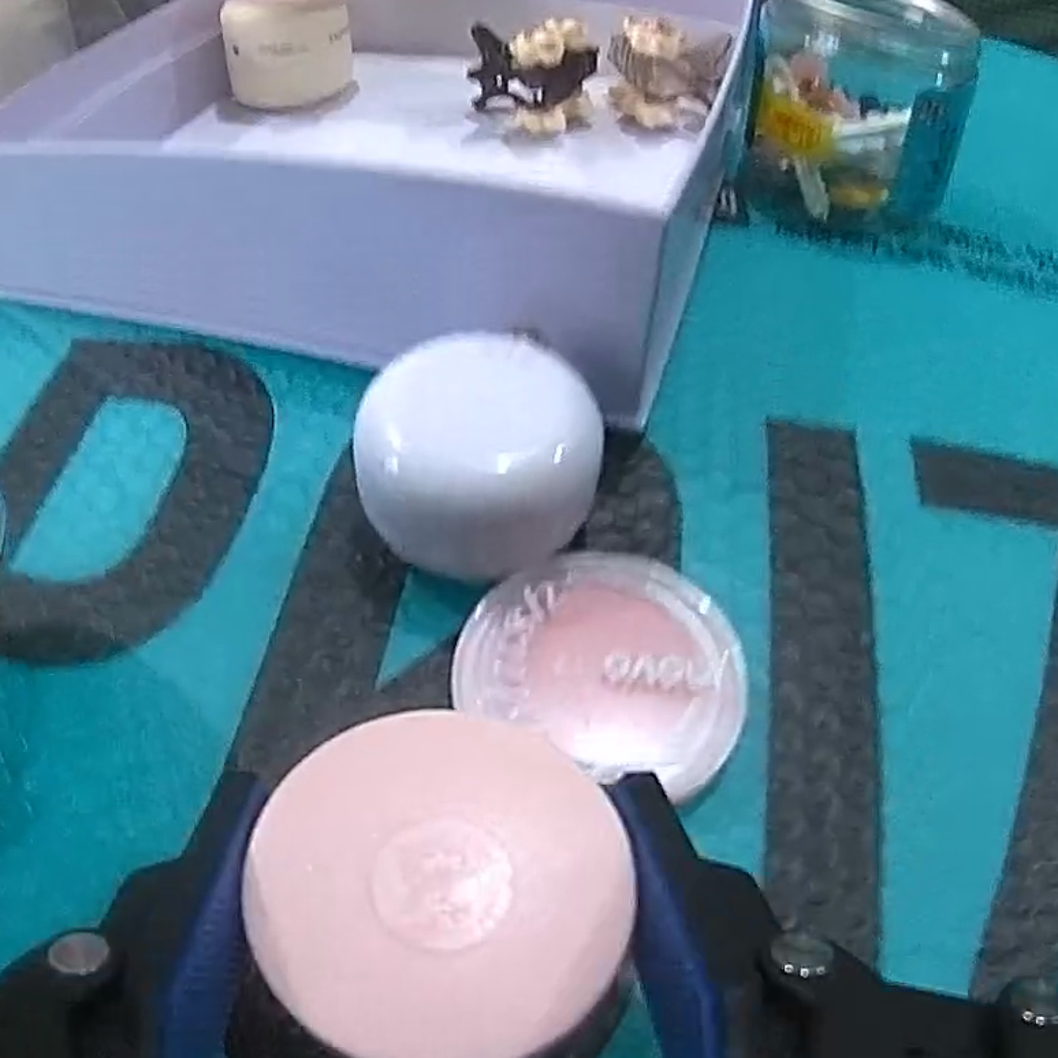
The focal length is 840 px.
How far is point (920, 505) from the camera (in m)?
0.179
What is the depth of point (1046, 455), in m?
0.185
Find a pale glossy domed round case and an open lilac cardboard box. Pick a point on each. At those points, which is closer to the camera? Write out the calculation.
Pale glossy domed round case: at (477, 454), depth ≈ 15.3 cm
Open lilac cardboard box: at (306, 228), depth ≈ 18.3 cm
Compare the depths: 15.3 < 18.3
Closer to the camera: pale glossy domed round case
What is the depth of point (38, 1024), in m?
0.065
